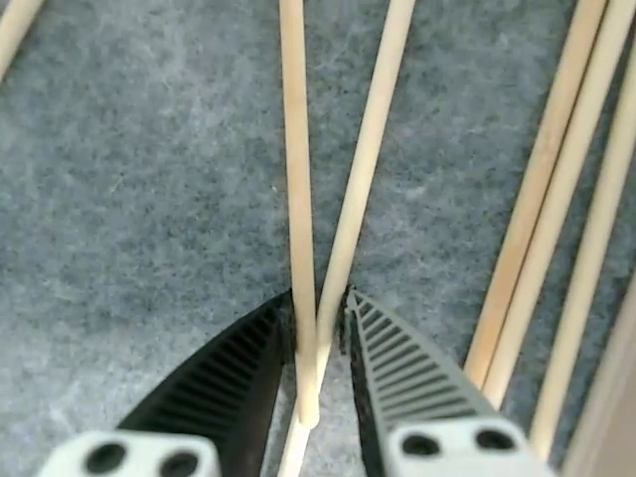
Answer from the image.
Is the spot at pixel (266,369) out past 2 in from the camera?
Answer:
Yes.
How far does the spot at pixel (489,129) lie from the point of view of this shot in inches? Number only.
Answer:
4.6
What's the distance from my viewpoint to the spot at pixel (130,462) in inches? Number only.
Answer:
2.8
